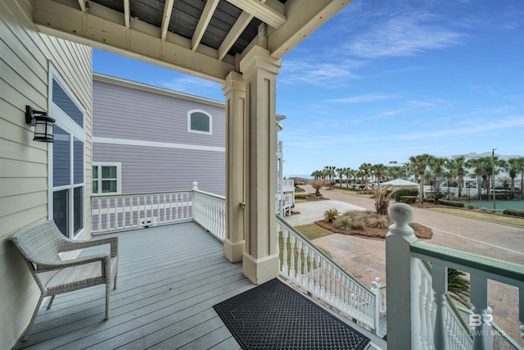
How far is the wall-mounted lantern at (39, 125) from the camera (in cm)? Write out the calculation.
Edges: (25, 105), (53, 142)
Actual span ≈ 46.3 cm
Apparent span = sqrt((53 - 25)^2 + (142 - 105)^2) = 46 px
Focal length ≈ 190 px
Distance = focal length * actual span / apparent span = 190 * 46.3 / 46 = 191.2 cm
